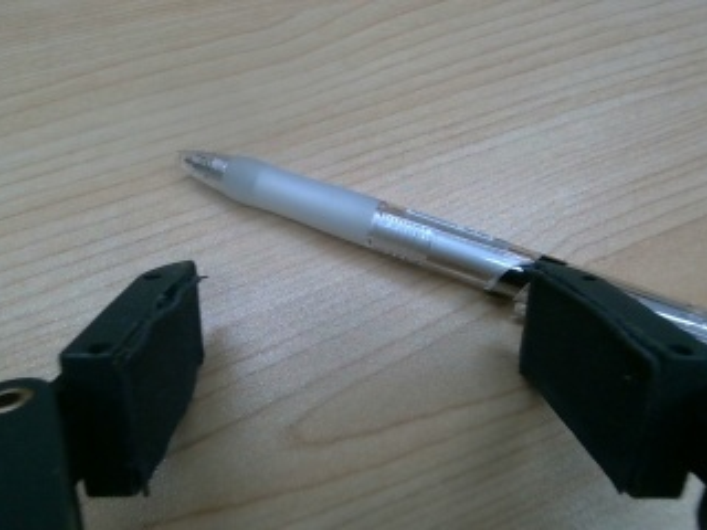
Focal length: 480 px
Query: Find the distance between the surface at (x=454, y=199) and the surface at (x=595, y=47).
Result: 8.4 centimetres
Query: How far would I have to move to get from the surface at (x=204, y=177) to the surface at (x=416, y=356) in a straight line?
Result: 7.0 centimetres
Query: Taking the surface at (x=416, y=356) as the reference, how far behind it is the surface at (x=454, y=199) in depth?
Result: 2.1 centimetres
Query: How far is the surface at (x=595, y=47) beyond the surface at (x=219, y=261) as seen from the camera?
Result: 4.9 centimetres
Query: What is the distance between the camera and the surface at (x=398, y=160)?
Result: 13.6 centimetres
